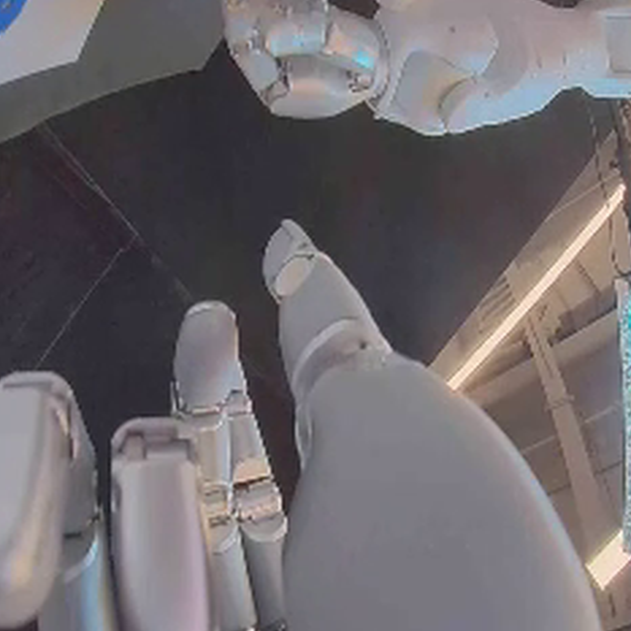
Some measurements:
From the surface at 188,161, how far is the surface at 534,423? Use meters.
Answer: The distance is about 2.845 meters.
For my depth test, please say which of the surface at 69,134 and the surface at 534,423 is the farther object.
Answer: The surface at 534,423, I'd say.
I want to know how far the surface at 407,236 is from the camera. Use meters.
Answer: I'd estimate 1.146 meters.
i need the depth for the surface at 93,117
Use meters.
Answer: The camera is 0.772 meters from the surface at 93,117.
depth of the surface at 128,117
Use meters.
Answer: Looks like 0.801 meters.
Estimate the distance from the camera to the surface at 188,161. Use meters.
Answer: Looks like 0.883 meters.
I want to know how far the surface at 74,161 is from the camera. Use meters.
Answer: Around 0.783 meters.
